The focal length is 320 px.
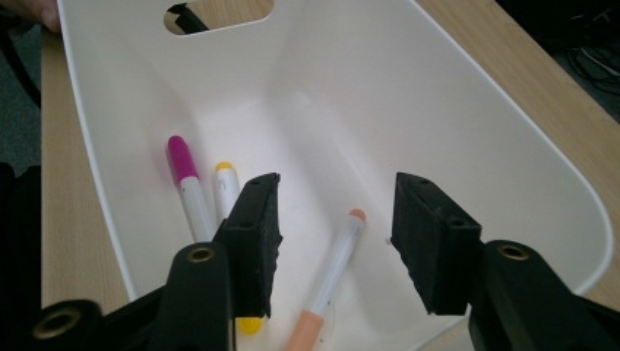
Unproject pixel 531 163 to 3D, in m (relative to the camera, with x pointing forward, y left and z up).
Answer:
(0.156, -0.110, 0.006)

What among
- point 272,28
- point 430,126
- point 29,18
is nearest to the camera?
point 430,126

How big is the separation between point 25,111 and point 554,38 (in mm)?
2129

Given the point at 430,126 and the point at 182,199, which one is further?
the point at 182,199

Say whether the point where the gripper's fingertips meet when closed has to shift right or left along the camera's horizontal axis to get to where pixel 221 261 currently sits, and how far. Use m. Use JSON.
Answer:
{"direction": "left", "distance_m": 0.027}

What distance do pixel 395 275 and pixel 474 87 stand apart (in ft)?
0.501

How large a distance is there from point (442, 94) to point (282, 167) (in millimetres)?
148

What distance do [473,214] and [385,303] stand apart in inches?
3.71

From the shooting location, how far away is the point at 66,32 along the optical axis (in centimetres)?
14.0

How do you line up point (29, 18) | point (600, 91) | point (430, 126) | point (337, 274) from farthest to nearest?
1. point (600, 91)
2. point (29, 18)
3. point (337, 274)
4. point (430, 126)

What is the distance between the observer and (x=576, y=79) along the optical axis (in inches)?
58.04

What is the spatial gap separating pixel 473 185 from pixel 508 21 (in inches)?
15.55

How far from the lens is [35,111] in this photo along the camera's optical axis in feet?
3.461

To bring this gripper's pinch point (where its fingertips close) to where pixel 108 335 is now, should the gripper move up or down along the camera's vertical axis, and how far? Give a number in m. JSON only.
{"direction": "down", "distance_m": 0.024}

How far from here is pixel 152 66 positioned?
9.45 inches

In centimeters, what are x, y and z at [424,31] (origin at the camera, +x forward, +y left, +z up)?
(18.7, -6.8, 8.5)

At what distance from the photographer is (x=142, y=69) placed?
235mm

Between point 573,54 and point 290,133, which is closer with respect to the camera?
point 290,133

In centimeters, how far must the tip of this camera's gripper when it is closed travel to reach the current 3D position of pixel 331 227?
15.9

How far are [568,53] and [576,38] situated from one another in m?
0.080

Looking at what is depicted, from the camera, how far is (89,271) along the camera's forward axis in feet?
0.758

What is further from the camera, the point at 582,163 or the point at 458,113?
the point at 582,163

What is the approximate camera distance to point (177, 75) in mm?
258

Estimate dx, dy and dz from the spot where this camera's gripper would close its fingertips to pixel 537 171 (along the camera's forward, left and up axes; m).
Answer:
(0.042, -0.103, 0.008)

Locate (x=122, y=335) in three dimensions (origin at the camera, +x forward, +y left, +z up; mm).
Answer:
(61, 36, -31)

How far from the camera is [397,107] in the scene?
9.29 inches

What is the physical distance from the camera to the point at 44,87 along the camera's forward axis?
0.304m
